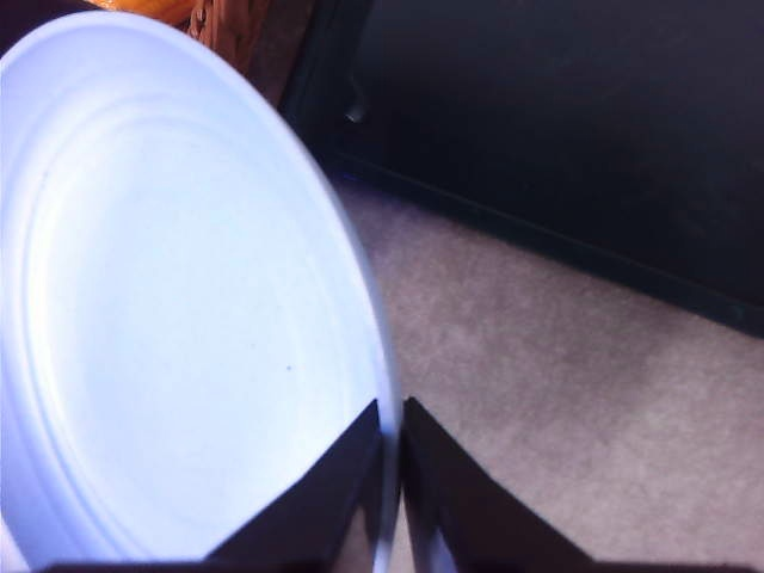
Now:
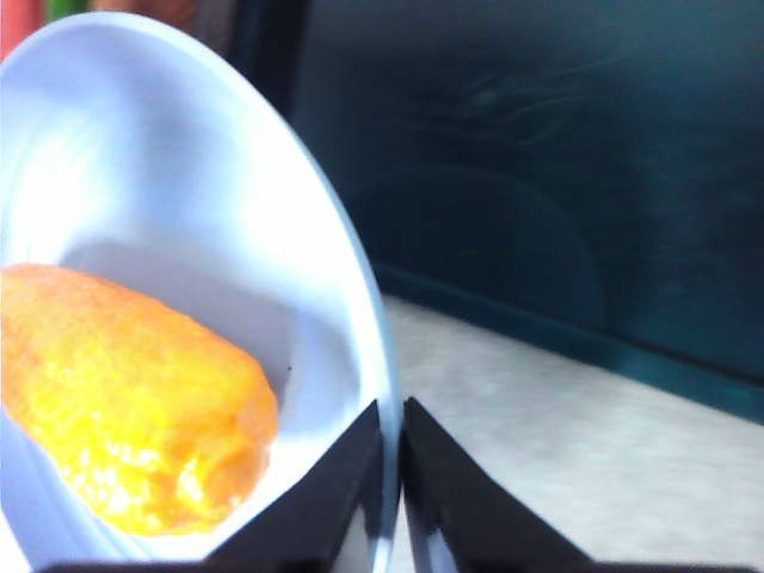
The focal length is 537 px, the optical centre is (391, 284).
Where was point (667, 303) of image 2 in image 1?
[698, 243]
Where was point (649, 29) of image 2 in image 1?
[717, 26]
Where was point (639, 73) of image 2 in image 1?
[703, 59]
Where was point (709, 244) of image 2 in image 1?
[738, 199]
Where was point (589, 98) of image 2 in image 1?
[659, 72]
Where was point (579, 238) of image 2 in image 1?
[633, 183]
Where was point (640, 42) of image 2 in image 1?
[708, 35]
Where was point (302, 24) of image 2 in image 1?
out of view
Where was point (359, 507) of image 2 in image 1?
on the gripper
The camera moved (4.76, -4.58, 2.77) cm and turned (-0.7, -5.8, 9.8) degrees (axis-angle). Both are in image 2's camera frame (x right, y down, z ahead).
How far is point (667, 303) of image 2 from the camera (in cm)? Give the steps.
Same point in image 1: (698, 243)
Lens distortion: small
With the camera's turn undone = (698, 243) rotated by (0.7, 5.8, -9.8) degrees = (762, 173)
Parallax in y = 173 − 303 = -130 px
Pixels from centre = 173 − 284 = -111 px
Depth = (focal length × move down − pixels from centre × move ahead) ÷ parallax = (537 × (-4.58) − (-111) × 2.77) ÷ (-130) = (-2459.46 − (-307.47)) ÷ (-130) = -2151.99 ÷ (-130) = 16.6 cm
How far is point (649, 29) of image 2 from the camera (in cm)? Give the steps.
Same point in image 1: (717, 26)
Lens distortion: small
With the camera's turn undone = (717, 26) rotated by (0.7, 5.8, -9.8) degrees = (744, -60)
Parallax in x = 744 − 649 = 95 px
Pixels from centre = 744 − 391 = 353 px
Depth = (focal length × move right − pixels from centre × move ahead) ÷ parallax = (537 × 4.76 − 353 × 2.77) ÷ 95 = (2556.12 − 977.81) ÷ 95 = 1578.31 ÷ 95 = 16.6 cm
